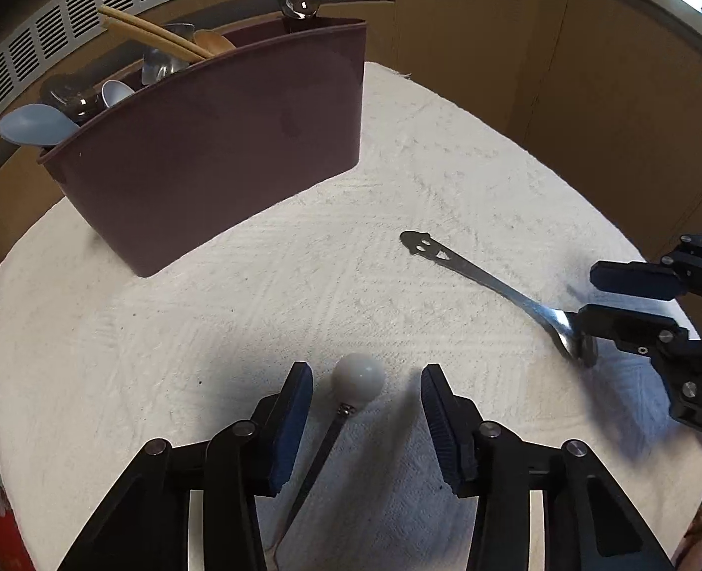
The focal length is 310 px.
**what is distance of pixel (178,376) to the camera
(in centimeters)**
approx. 13.2 centimetres

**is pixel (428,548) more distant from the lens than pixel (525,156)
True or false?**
false

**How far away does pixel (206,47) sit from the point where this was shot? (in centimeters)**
approx. 12.3 centimetres

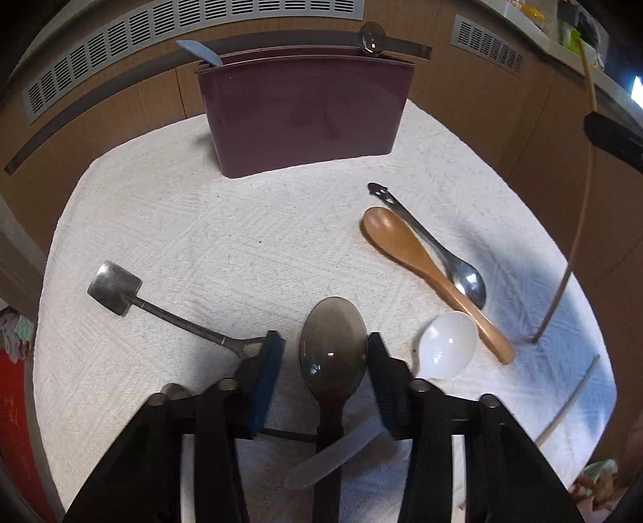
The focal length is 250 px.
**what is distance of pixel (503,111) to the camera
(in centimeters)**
approx. 43.0 centimetres

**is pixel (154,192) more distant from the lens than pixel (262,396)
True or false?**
true

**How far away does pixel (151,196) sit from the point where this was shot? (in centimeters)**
approx. 18.7 centimetres

